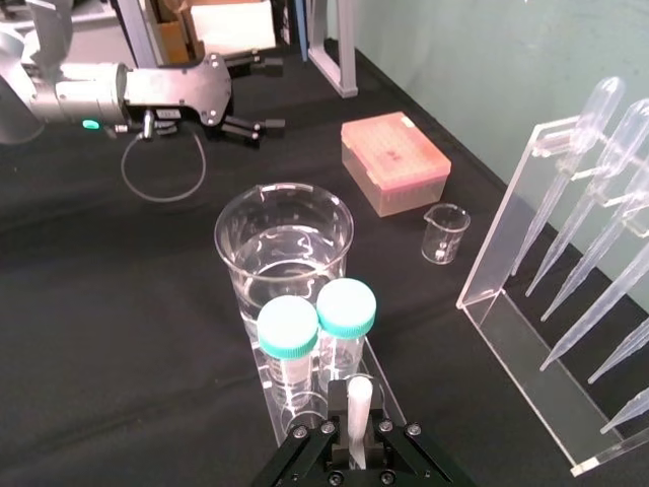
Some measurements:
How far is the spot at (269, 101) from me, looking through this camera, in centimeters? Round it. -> 62 cm
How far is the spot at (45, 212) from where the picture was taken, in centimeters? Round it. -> 46 cm
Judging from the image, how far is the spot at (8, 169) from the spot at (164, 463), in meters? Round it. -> 0.45 m
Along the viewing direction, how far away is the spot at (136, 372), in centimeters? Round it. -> 33 cm
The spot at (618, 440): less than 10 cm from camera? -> No
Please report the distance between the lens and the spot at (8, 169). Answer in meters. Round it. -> 0.51 m
